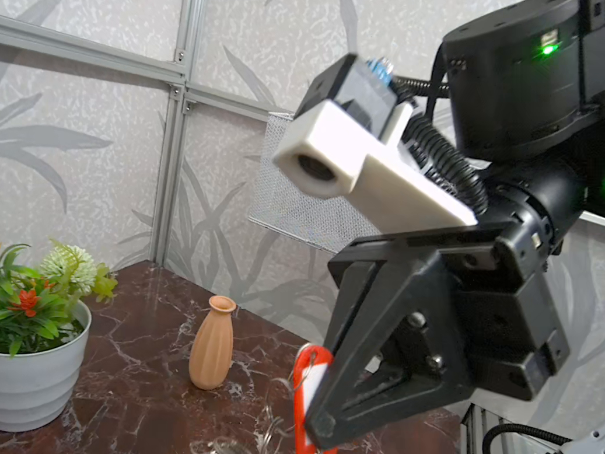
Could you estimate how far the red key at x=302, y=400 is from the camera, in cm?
15.8
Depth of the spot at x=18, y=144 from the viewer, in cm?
55.9
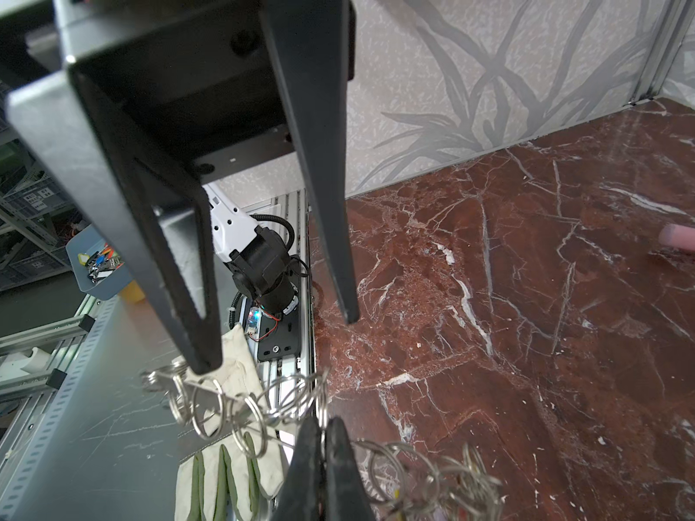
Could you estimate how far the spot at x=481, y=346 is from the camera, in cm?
39.4
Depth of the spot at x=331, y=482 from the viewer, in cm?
6.6
